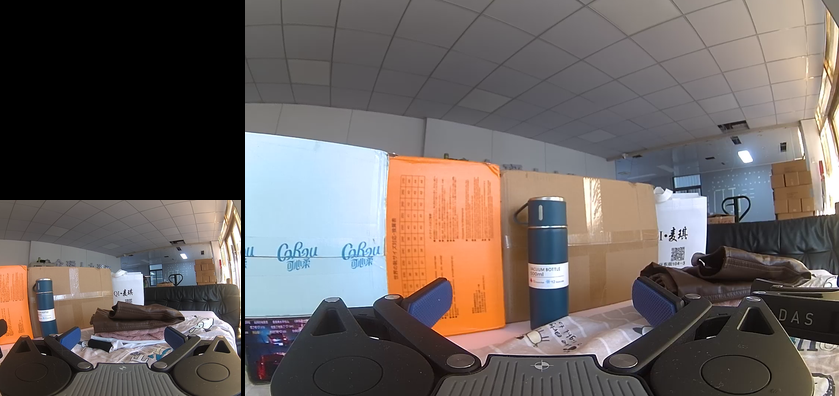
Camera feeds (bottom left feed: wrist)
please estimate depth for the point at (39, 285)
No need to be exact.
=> 37 centimeters
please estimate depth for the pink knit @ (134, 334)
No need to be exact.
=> 34 centimeters
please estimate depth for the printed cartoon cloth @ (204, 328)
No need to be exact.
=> 32 centimeters
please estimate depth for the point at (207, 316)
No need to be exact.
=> 57 centimeters
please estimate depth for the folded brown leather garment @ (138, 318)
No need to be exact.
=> 32 centimeters
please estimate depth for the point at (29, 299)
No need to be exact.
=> 40 centimeters
